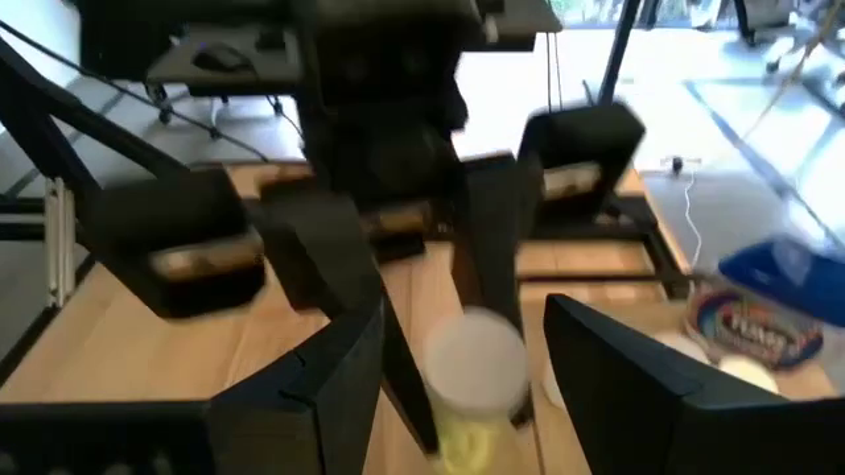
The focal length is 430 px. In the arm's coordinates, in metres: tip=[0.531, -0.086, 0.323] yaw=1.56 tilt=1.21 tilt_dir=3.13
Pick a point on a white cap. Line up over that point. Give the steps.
White cap: pixel (477, 355)
Going straight down, the gripper lands at: (471, 310)
Gap right in the image ≈ 0.001 m
Gap up in the image ≈ -0.012 m
Image right, in the arm's axes = (cos(yaw), sin(yaw)) = (cos(1.56), sin(1.56)) = (0.011, 1.000)
Image up, in the arm's axes = (-sin(yaw), cos(yaw)) = (-1.000, 0.011)
Move = gap right * image right + gap up * image up = 0.001 * (0.011, 1.000) + (-0.012) * (-1.000, 0.011) = (0.012, 0.001) m
Goal = tip + move = (0.531, -0.086) + (0.012, 0.001) = (0.543, -0.085) m
Distance to move = sqrt(0.012^2 + 0.001^2) = 0.012 m
Lined up already (within 0.02 m)? 0.012 < 0.02, so yes
